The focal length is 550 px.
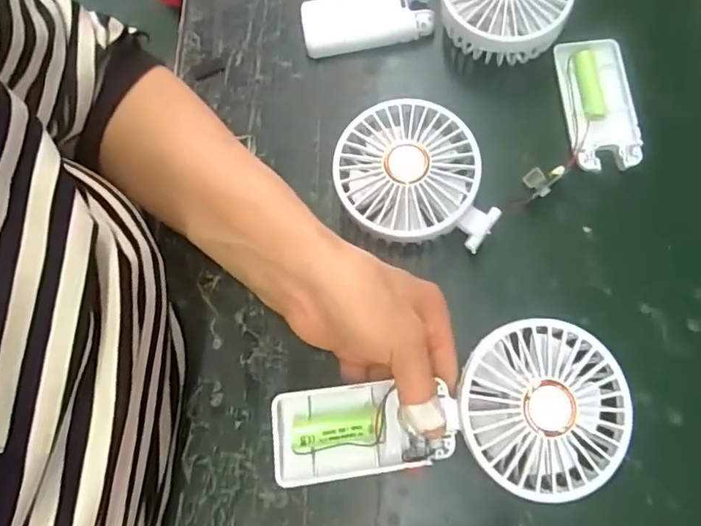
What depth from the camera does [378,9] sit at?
369 mm

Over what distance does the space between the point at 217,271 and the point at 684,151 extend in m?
0.319

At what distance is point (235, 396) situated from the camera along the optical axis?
0.345 meters

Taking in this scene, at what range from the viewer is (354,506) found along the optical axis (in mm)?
324

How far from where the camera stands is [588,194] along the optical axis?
13.55 inches

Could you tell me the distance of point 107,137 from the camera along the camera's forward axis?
0.981ft

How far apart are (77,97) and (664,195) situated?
35.6cm

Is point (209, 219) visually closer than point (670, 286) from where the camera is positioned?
Yes

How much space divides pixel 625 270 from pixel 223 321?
25.3 centimetres

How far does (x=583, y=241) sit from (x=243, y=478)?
0.248 meters

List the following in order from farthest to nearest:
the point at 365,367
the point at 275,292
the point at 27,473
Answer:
1. the point at 365,367
2. the point at 275,292
3. the point at 27,473

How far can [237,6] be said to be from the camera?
40.3 centimetres

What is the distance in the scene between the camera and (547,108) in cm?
35.5

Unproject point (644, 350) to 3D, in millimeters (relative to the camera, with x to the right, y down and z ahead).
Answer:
(176, 51, 322)

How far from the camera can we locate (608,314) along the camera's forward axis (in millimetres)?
328

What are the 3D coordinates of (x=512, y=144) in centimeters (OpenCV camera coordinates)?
(11.0, -8.0, 35.6)

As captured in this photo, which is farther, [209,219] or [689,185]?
[689,185]

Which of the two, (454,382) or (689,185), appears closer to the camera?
(454,382)

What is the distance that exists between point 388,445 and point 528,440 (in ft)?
0.243

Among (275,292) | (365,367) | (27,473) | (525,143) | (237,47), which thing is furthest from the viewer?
(237,47)

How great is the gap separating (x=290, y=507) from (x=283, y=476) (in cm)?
4.6

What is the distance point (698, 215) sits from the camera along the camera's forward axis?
0.336 metres

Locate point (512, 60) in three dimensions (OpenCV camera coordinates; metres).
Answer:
(0.112, -0.141, 0.360)
